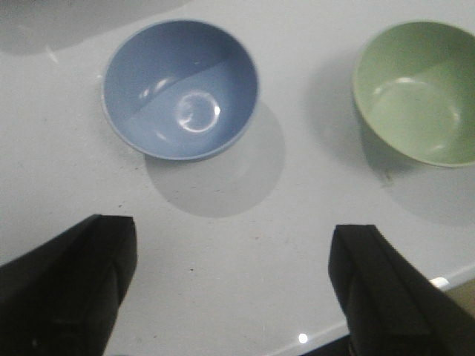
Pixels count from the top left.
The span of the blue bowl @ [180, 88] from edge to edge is 13.1 cm.
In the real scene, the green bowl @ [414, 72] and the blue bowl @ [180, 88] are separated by 22.9 cm, point to point.
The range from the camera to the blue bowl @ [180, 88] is 36.7 cm.
